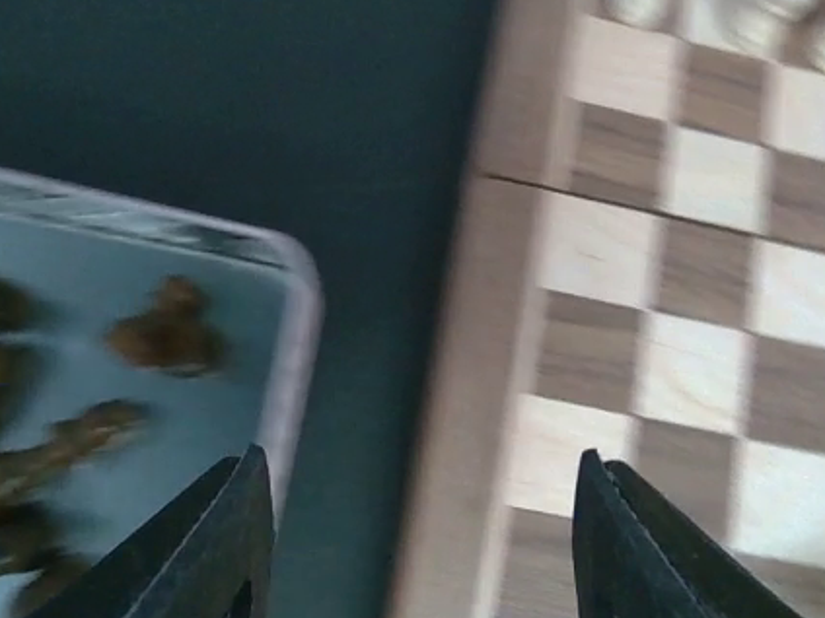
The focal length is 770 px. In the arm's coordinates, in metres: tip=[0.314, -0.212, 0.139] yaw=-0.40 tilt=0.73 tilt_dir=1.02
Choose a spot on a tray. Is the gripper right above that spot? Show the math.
Tray: pixel (92, 251)
Going straight down, the gripper lands at: (368, 472)
Offset right in the image ≈ -0.083 m
Offset up in the image ≈ 0.061 m
Image right, in the arm's axes = (cos(yaw), sin(yaw)) = (cos(-0.40), sin(-0.40)) = (0.921, -0.389)
Image up, in the arm's axes = (-sin(yaw), cos(yaw)) = (0.389, 0.921)
Move = offset right * image right + offset up * image up = -0.083 * (0.921, -0.389) + 0.061 * (0.389, 0.921) = (-0.053, 0.088) m
Target = tip + move = (0.314, -0.212) + (-0.053, 0.088) = (0.261, -0.124) m
Distance to move = sqrt((-0.053)^2 + 0.088^2) = 0.103 m
Lined up (within 0.02 m)? 0.103 >= 0.02, so no
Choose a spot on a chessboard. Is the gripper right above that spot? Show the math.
Chessboard: pixel (744, 271)
Going straight down, the gripper lands at: (368, 472)
Offset right in the image ≈ 0.106 m
Offset up in the image ≈ 0.058 m
Image right, in the arm's axes = (cos(yaw), sin(yaw)) = (cos(-0.40), sin(-0.40)) = (0.921, -0.389)
Image up, in the arm's axes = (-sin(yaw), cos(yaw)) = (0.389, 0.921)
Move = offset right * image right + offset up * image up = 0.106 * (0.921, -0.389) + 0.058 * (0.389, 0.921) = (0.120, 0.012) m
Target = tip + move = (0.314, -0.212) + (0.120, 0.012) = (0.434, -0.200) m
Distance to move = sqrt(0.120^2 + 0.012^2) = 0.121 m
Lined up (within 0.02 m)? 0.121 >= 0.02, so no
